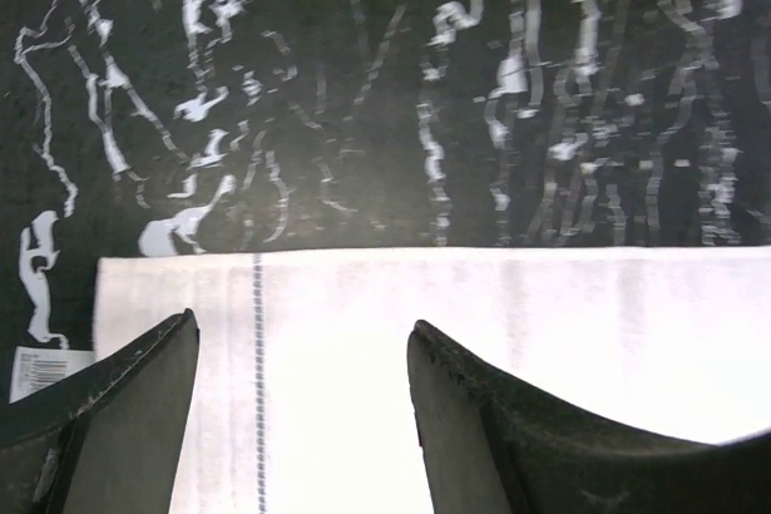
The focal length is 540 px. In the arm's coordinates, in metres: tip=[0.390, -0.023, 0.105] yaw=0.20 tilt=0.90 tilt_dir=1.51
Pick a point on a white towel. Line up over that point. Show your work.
White towel: pixel (686, 340)
Going straight down, the gripper lands at: (239, 305)
Error right in the picture ≈ 0.260 m
Error up in the picture ≈ -0.027 m
Picture right, in the arm's axes = (cos(yaw), sin(yaw)) = (cos(0.20), sin(0.20)) = (0.980, 0.199)
Picture up, in the arm's axes = (-sin(yaw), cos(yaw)) = (-0.199, 0.980)
Move = error right * picture right + error up * picture up = 0.260 * (0.980, 0.199) + (-0.027) * (-0.199, 0.980) = (0.260, 0.025) m
Target = tip + move = (0.390, -0.023) + (0.260, 0.025) = (0.650, 0.002) m
Distance to move = sqrt(0.260^2 + 0.025^2) = 0.261 m
Lined up before moving (within 0.02 m)? 0.261 >= 0.02, so no
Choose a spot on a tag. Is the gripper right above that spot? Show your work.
Tag: pixel (44, 366)
Going straight down, the gripper lands at: (239, 305)
Error right in the picture ≈ -0.078 m
Error up in the picture ≈ -0.023 m
Picture right, in the arm's axes = (cos(yaw), sin(yaw)) = (cos(0.20), sin(0.20)) = (0.980, 0.199)
Picture up, in the arm's axes = (-sin(yaw), cos(yaw)) = (-0.199, 0.980)
Move = error right * picture right + error up * picture up = -0.078 * (0.980, 0.199) + (-0.023) * (-0.199, 0.980) = (-0.072, -0.038) m
Target = tip + move = (0.390, -0.023) + (-0.072, -0.038) = (0.318, -0.061) m
Distance to move = sqrt((-0.072)^2 + (-0.038)^2) = 0.081 m
Lined up (within 0.02 m)? 0.081 >= 0.02, so no
